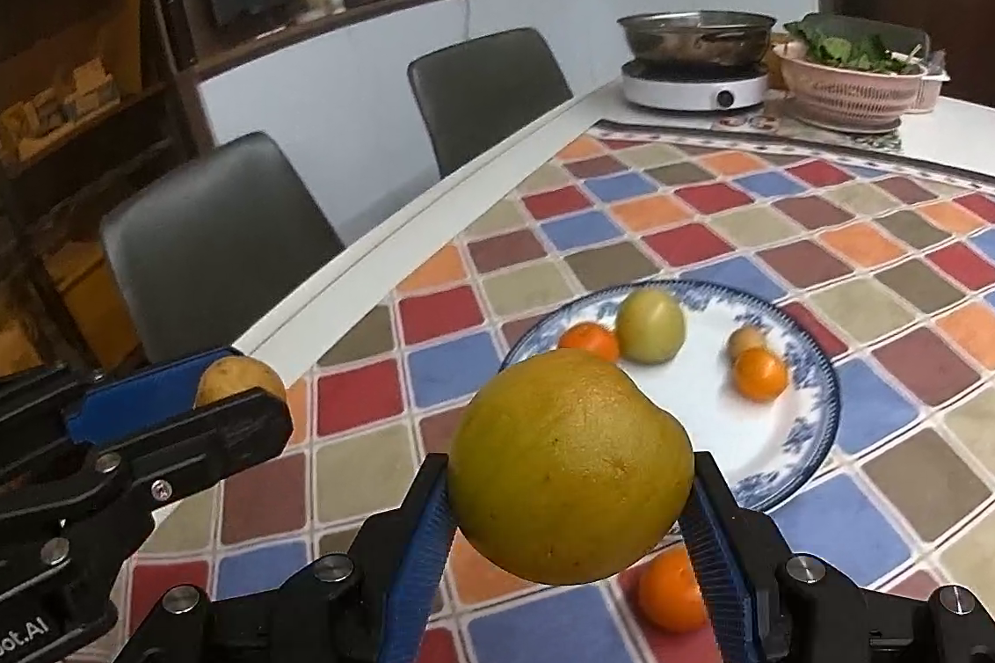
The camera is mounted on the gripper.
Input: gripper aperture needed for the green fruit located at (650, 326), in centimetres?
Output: 4.5 centimetres
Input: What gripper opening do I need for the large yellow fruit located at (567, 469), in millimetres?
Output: 45 millimetres
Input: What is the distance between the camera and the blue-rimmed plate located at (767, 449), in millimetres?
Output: 286 millimetres
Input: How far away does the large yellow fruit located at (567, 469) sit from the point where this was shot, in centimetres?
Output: 8.9 centimetres
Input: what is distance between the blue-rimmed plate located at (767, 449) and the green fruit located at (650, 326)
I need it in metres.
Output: 0.108 metres
